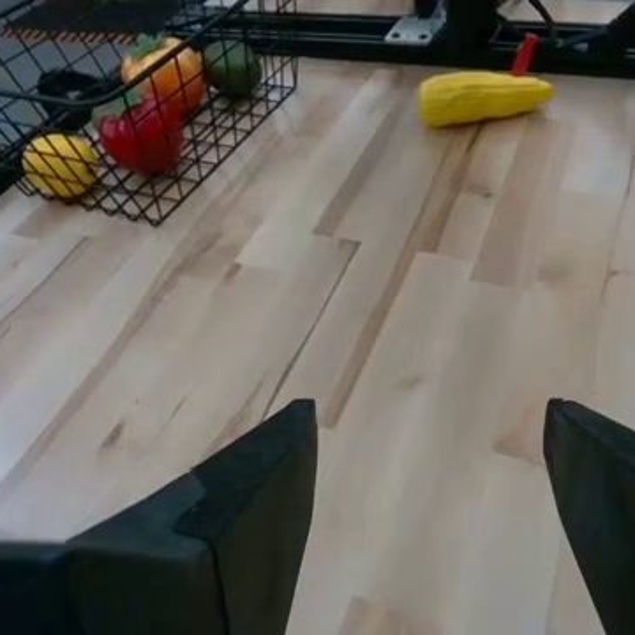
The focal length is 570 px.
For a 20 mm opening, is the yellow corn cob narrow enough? No.
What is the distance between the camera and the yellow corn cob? ~501 mm.
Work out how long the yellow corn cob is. ~119 mm.
